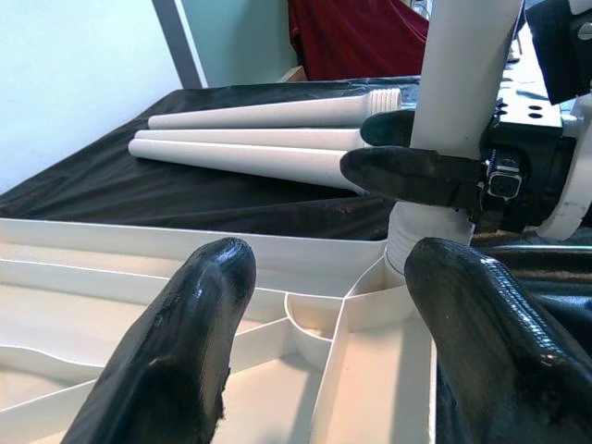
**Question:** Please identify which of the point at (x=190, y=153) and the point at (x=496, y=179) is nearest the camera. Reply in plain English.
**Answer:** The closer one is the point at (x=496, y=179).

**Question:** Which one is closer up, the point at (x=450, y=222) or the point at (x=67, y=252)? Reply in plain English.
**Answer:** Pretty sure it's the point at (x=450, y=222).

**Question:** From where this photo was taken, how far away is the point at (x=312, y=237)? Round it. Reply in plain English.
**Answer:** The depth is 30 cm.

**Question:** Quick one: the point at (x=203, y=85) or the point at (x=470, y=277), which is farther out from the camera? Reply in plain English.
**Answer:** I think the point at (x=203, y=85).

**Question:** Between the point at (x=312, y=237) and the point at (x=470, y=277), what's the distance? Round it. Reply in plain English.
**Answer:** Somewhere around 23 cm.

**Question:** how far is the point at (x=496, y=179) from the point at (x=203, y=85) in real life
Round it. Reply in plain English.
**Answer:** About 78 cm apart.

